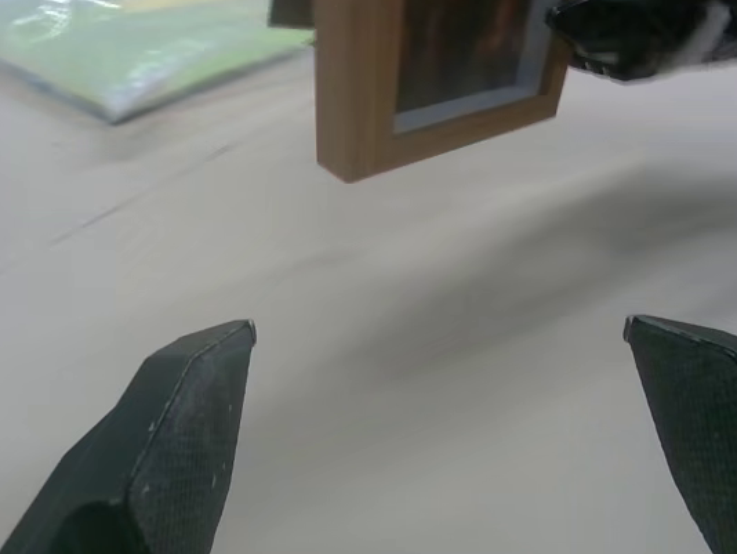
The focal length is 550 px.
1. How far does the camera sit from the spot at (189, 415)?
70 mm
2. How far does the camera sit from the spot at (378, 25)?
182 mm
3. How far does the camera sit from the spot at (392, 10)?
184 mm
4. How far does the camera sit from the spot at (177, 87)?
437 mm
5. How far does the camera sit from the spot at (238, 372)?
90 mm
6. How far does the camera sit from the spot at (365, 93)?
195 mm
